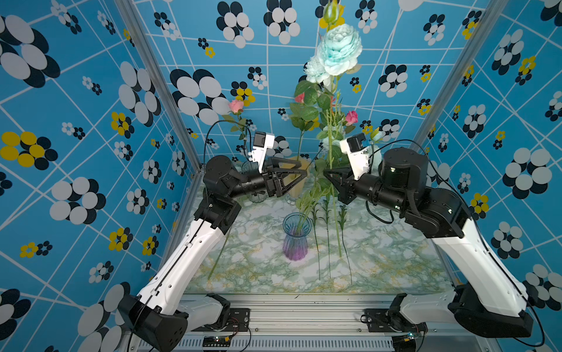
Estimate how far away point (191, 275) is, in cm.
44.3
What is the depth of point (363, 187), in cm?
45.8
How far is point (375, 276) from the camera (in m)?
0.850
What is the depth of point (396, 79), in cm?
90.0
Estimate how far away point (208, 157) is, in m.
1.231
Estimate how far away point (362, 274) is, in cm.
85.5
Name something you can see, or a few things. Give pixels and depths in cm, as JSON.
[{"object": "purple tinted glass vase", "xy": [297, 226], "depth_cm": 78.0}, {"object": "small pink rose stem", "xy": [351, 117], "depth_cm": 78.8}]
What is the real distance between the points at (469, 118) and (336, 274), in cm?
78.4
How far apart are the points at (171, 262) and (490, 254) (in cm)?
58.0
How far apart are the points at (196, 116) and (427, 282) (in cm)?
121.9
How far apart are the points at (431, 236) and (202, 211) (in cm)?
46.1
